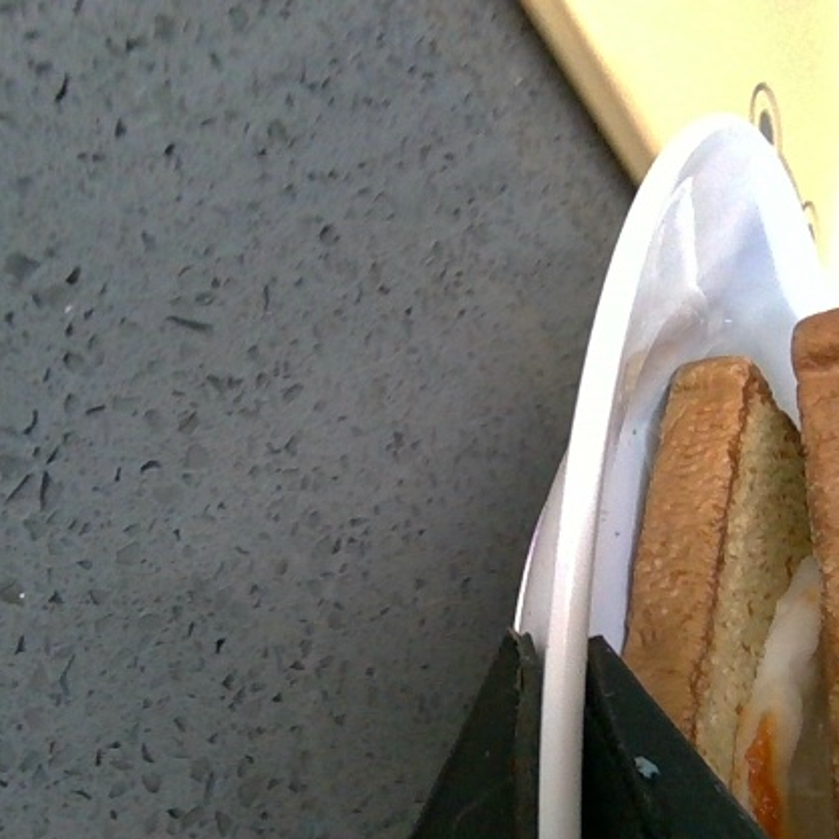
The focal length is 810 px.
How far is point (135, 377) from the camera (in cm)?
9.6
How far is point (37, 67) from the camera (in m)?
0.086
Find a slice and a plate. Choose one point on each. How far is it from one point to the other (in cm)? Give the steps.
Slice: at (723, 544), depth ≈ 12.5 cm
Plate: at (713, 266), depth ≈ 15.9 cm
Gap across the image ≈ 5.4 cm
Depth gap = 15.9 - 12.5 = 3.4 cm
Straight-line distance = sqrt(gap across the image^2 + depth gap^2) = sqrt(5.4^2 + 3.4^2) = 6.4 cm
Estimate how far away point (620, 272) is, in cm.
10.0
